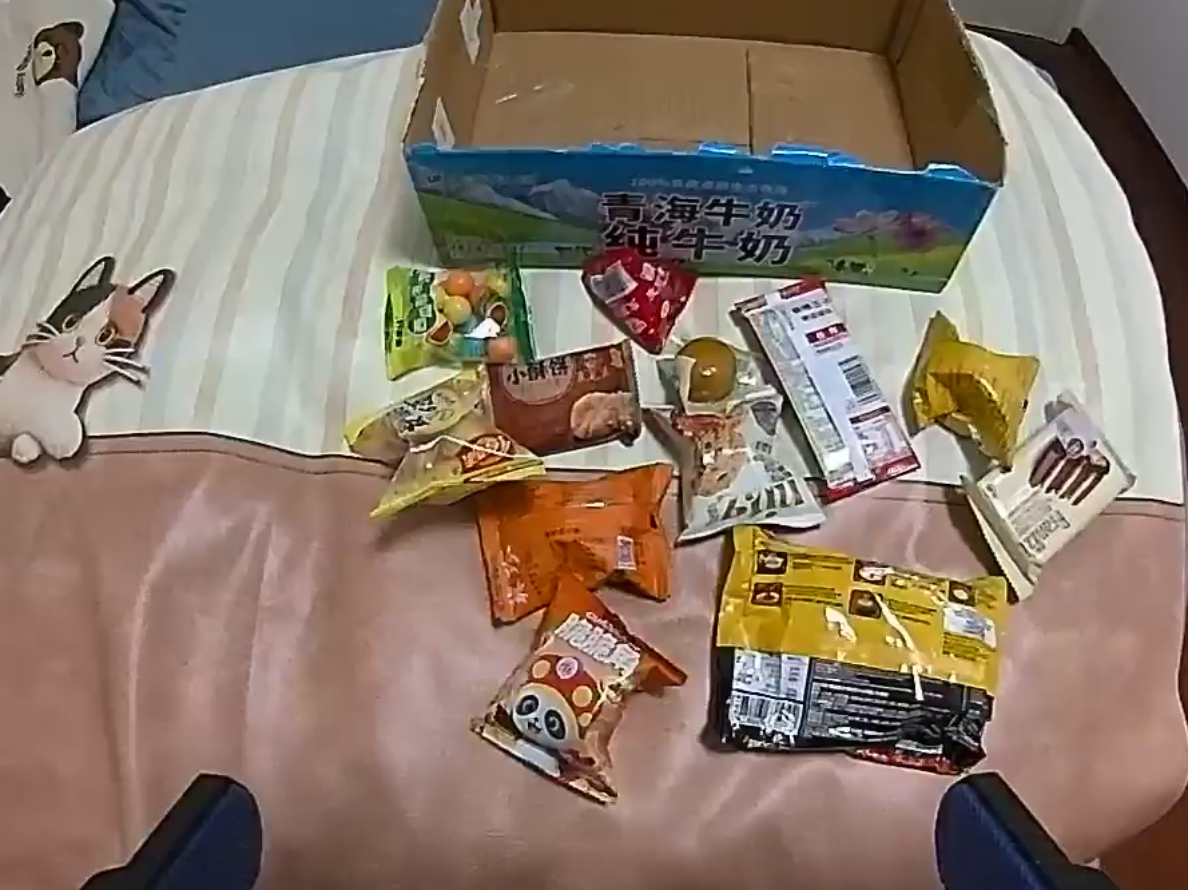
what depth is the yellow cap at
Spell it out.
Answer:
Not visible.
Give me the range from the camera to the green candy bag. Spell it out.
Answer:
Five hundred seventy-six millimetres.
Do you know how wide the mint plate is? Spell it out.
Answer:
No mint plate in view.
Give the pixel coordinates of a big yellow-and-black bag.
Answer:
x=854, y=655
Where in the image can you see an open box?
Answer:
x=707, y=94
